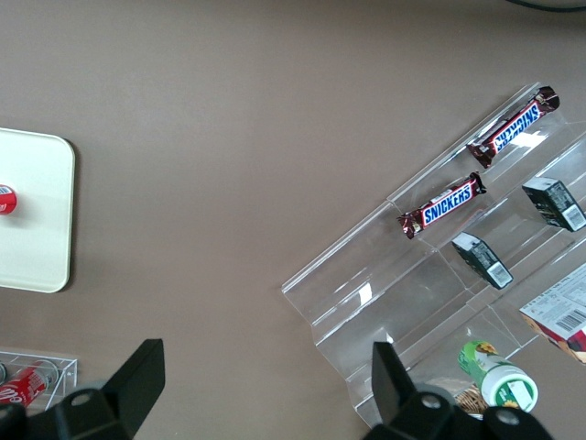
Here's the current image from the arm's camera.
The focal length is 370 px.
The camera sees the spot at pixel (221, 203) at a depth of 60.2 cm.
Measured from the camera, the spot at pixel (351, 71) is 57.1 cm away.
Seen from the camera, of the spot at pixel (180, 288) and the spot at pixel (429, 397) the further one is the spot at pixel (180, 288).
